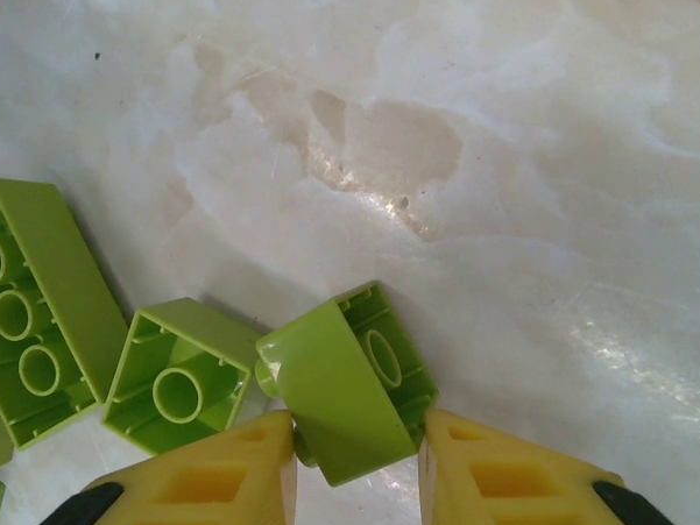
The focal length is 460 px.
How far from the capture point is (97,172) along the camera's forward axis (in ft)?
0.438

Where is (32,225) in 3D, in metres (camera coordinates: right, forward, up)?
(-0.081, 0.117, 0.010)

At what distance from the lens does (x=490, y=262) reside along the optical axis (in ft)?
0.348

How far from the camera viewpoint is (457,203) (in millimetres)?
107

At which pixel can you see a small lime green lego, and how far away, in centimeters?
(343, 391), 8.4 centimeters

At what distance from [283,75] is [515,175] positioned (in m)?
0.062

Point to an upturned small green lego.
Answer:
(174, 380)

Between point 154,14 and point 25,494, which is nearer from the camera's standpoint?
point 154,14

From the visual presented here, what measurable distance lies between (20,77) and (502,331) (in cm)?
15.7

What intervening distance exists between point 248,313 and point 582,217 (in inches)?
3.36

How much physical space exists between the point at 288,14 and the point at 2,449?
15.8cm

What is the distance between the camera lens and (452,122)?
0.106 m

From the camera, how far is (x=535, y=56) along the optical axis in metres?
0.100

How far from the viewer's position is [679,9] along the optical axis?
9.3cm

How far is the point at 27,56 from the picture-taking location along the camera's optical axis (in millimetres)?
137

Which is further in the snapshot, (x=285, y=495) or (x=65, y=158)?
(x=65, y=158)

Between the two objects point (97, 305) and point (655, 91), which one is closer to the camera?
point (655, 91)

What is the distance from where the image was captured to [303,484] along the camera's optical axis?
0.123 meters

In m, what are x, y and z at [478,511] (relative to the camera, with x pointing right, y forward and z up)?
(0.016, 0.057, -0.031)
